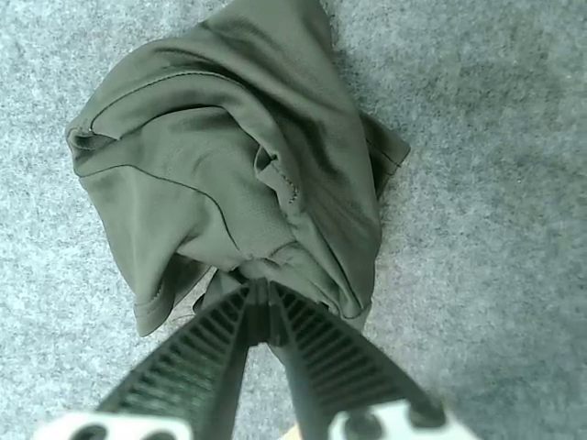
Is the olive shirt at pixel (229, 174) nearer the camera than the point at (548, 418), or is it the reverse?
the olive shirt at pixel (229, 174)
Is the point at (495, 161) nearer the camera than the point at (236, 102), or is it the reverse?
the point at (236, 102)
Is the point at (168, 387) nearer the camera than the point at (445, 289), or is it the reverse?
the point at (168, 387)
